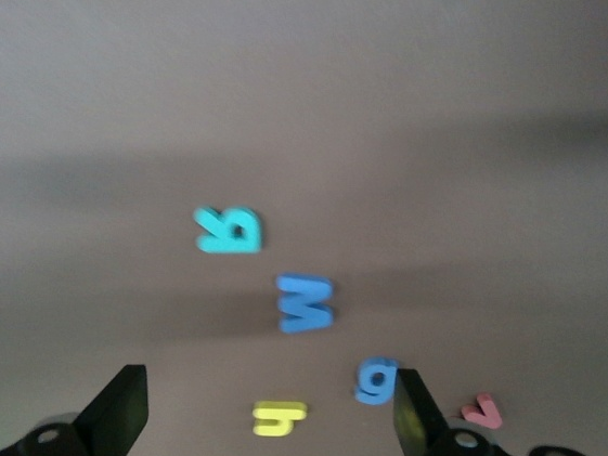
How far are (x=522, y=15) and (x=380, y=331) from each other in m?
0.191

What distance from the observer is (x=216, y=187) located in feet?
0.779

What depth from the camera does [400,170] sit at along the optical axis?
234 mm

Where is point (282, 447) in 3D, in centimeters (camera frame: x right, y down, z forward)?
(-1.6, 15.9, 30.2)

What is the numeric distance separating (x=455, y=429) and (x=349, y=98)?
165mm

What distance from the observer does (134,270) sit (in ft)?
0.838

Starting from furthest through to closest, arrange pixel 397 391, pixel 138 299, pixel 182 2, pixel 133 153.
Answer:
pixel 138 299
pixel 133 153
pixel 182 2
pixel 397 391

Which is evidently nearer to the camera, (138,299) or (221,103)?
(221,103)

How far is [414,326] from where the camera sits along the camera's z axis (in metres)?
0.267

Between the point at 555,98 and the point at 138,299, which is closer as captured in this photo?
the point at 555,98

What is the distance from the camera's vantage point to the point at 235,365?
278 mm

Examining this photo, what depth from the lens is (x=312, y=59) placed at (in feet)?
0.704

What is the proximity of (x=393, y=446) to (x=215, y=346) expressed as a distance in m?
0.149

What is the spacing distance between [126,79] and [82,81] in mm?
23

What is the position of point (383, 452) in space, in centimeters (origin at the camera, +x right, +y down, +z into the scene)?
(5.7, 16.2, 30.2)

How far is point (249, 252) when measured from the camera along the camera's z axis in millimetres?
251

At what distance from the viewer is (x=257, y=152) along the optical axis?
0.757 feet

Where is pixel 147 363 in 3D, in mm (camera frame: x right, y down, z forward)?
(-105, 91, 278)

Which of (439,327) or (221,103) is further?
(439,327)

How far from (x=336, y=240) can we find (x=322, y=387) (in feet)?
0.350

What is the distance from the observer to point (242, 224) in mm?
238

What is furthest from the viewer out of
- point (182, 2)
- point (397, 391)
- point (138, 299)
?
point (138, 299)

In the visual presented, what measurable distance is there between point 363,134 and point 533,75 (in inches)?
3.60
